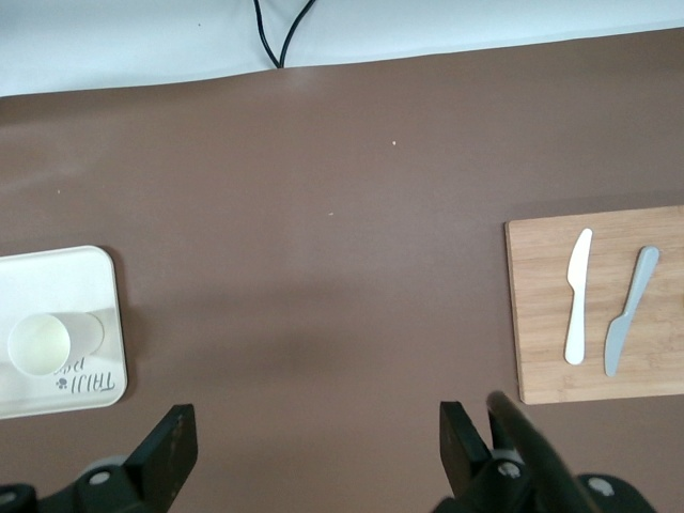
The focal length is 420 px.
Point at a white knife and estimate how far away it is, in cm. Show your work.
Position in the image: (578, 264)
Edges: (572, 363), (581, 231)
Size in pixels = sqrt((581 - 572)**2 + (363 - 231)**2) = 132 px
Real size ~ 17.0 cm
Depth = focal length * real size / size in pixels = 420 * 17.0 / 132 = 54.1 cm
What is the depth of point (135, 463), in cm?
11.4
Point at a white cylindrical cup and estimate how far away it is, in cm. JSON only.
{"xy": [46, 341], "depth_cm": 51.3}
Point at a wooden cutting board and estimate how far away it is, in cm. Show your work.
Position in the image: (540, 243)
Edges: (594, 214), (606, 397)
Size in pixels = sqrt((606 - 594)**2 + (397 - 214)**2) = 183 px
Real size ~ 23.5 cm
Depth = focal length * real size / size in pixels = 420 * 23.5 / 183 = 53.9 cm
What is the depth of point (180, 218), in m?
0.56
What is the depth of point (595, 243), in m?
0.53
